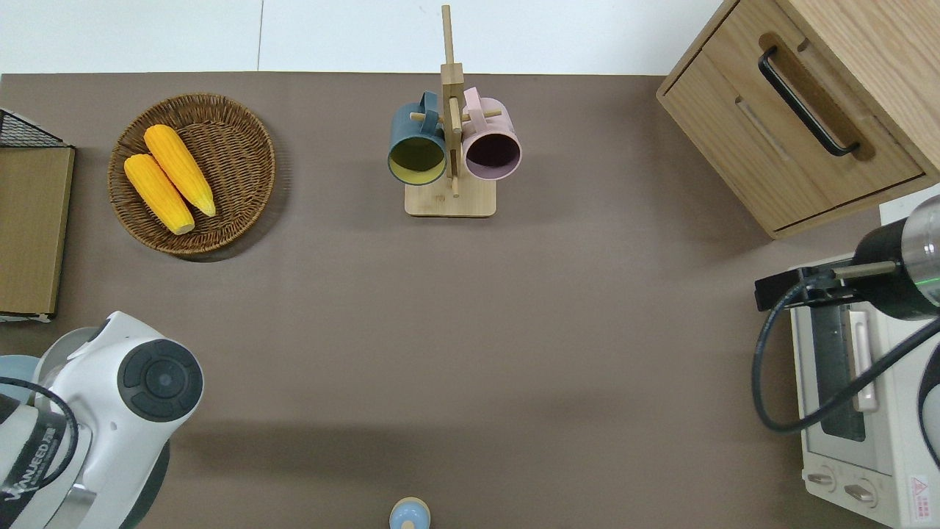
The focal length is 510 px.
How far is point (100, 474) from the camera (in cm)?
38.6
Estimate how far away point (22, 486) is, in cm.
35.6
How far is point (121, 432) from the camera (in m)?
0.391
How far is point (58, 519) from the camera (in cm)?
37.0
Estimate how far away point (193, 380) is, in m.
0.435
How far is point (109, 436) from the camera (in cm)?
39.0
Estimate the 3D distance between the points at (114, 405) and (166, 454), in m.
0.081
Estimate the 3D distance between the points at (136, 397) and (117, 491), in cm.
7.4
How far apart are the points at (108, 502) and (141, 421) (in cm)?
6.4
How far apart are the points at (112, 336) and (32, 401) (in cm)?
9.4
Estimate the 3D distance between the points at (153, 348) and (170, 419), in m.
0.060
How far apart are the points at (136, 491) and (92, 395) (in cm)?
8.5
